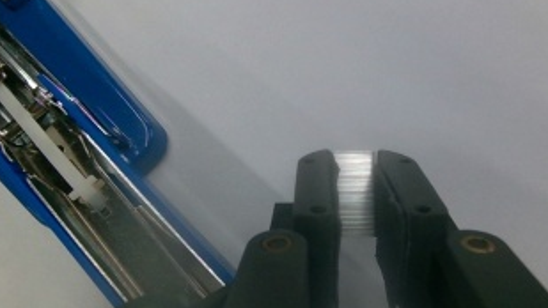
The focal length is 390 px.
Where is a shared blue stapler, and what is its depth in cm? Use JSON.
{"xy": [43, 114], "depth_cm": 11.2}
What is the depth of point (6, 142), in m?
0.109
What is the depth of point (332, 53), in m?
0.149
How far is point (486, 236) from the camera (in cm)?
7.2
